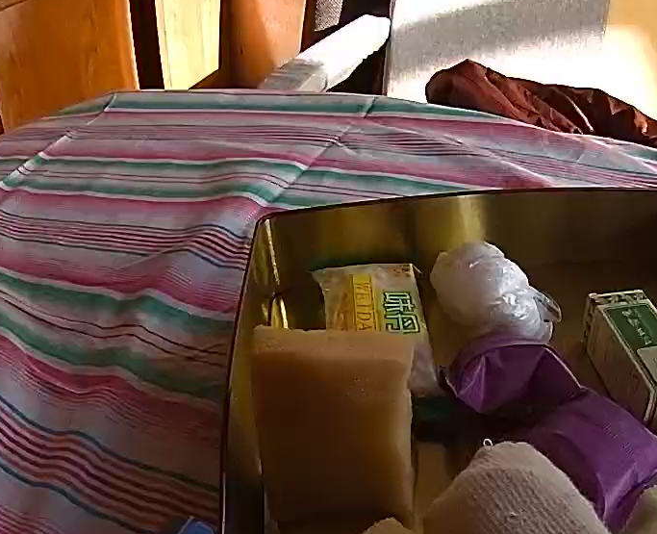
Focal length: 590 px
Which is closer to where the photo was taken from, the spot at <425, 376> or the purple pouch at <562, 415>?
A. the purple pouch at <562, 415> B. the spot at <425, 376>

A

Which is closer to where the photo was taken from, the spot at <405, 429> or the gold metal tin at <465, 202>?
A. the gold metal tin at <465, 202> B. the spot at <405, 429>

B

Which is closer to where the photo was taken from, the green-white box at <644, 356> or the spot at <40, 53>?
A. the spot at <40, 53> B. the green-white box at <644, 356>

B

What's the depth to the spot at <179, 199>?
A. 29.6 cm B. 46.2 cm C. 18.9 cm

B

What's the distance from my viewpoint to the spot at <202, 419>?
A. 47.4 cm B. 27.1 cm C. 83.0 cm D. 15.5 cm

B

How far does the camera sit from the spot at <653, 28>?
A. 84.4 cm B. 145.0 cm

A

